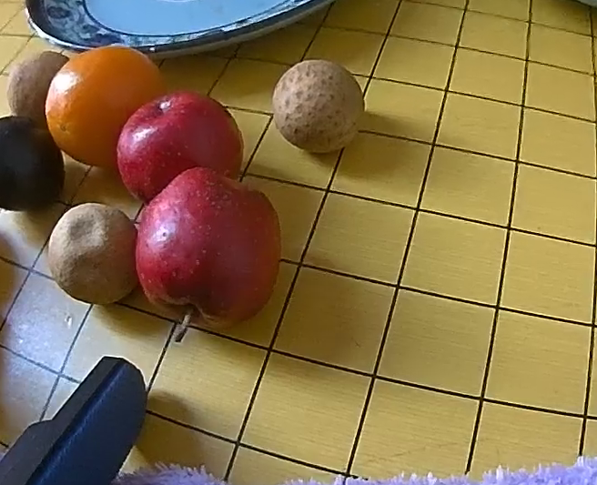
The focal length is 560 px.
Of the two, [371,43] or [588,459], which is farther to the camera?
[371,43]

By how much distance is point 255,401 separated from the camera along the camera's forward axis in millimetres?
118

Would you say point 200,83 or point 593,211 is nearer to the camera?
point 593,211

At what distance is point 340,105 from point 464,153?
0.124 feet

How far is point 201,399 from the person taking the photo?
0.119 meters

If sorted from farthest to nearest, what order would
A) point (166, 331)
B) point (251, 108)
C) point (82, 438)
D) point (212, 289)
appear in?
point (251, 108)
point (166, 331)
point (212, 289)
point (82, 438)

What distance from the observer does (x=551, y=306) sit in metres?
0.121

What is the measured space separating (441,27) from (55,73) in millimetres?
127

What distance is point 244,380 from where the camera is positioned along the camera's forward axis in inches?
4.76

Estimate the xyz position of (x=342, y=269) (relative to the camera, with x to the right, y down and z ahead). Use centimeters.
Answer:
(1.0, 0.6, 13.2)

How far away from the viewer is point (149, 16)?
18.9 cm

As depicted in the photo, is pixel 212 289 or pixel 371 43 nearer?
pixel 212 289

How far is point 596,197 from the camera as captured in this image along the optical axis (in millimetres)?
135

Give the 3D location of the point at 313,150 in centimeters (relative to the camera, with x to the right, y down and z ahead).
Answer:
(0.4, -2.4, 14.5)

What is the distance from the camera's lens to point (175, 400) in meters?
0.120

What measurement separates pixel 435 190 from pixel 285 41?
0.077m

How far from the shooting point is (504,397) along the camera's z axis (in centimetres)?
11.2

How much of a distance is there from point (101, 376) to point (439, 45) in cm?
14.1

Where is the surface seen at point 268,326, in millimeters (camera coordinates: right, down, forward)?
(-7, 19, 127)

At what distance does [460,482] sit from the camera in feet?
0.313

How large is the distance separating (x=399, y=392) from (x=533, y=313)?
0.037m

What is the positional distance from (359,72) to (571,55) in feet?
0.240

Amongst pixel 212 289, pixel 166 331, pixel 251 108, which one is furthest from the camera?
pixel 251 108
